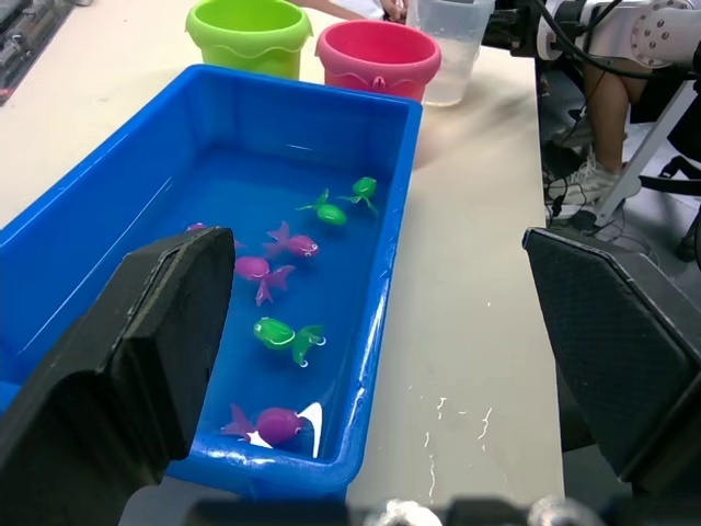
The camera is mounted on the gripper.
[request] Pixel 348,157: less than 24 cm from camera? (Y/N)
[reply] N
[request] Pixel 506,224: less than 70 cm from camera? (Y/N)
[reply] Y
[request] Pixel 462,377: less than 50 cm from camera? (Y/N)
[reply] Y
